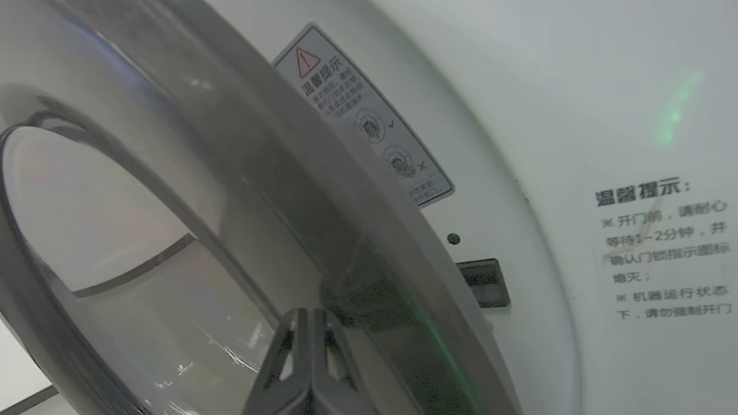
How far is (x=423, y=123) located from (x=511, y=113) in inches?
1.09

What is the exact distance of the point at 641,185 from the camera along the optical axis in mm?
123

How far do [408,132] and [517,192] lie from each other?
0.039 m

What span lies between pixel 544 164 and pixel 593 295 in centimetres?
4.3

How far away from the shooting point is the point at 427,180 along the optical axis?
6.22 inches

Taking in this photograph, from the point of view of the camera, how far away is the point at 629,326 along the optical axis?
0.139 meters

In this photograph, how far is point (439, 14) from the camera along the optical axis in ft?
0.408

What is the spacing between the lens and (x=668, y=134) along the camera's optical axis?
0.115 m

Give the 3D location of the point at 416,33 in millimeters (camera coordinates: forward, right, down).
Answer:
(129, 12, -47)

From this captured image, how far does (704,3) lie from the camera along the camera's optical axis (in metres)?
0.103

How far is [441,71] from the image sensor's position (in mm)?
131

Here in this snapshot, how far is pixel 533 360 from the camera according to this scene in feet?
0.554

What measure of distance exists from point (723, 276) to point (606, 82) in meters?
0.058

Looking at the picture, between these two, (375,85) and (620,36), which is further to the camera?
(375,85)

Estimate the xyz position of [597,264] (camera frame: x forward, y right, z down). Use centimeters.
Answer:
(13.5, 6.4, 1.7)

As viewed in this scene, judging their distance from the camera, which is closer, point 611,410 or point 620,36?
point 620,36

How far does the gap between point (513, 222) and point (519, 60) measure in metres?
0.048

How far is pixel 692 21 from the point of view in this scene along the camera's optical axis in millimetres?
105

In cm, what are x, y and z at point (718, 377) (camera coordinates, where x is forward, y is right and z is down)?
(13.4, 9.8, 4.8)

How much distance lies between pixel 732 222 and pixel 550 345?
0.067 meters

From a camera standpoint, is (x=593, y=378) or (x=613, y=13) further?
(x=593, y=378)
